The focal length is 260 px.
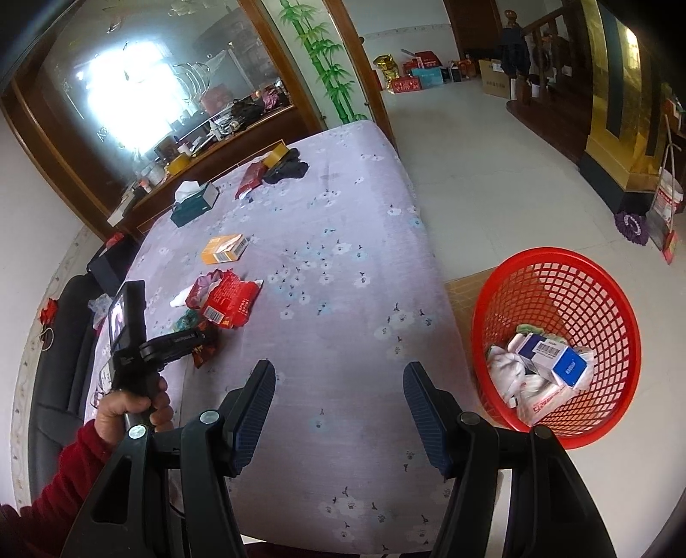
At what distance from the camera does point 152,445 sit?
0.061 meters

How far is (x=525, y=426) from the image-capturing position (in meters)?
0.152

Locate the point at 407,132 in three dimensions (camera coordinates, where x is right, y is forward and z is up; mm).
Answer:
(653, 2072, 1548)

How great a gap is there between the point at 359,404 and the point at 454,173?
1.781 m

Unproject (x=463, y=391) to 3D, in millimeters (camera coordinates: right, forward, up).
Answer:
(115, 213, -87)

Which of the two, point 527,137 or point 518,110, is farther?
point 518,110

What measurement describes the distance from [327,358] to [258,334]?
0.372 feet

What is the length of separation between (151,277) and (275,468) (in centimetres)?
62.7

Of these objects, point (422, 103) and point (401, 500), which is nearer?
point (401, 500)

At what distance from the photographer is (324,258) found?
1.228 ft

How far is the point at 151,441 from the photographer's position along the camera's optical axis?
0.062 meters

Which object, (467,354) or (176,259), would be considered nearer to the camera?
(467,354)

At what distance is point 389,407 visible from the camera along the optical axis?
22.8cm

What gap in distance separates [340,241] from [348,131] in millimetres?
441

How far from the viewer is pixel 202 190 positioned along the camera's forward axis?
0.635 metres

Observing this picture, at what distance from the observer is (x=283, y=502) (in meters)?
0.202

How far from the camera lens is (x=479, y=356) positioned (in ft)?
0.658
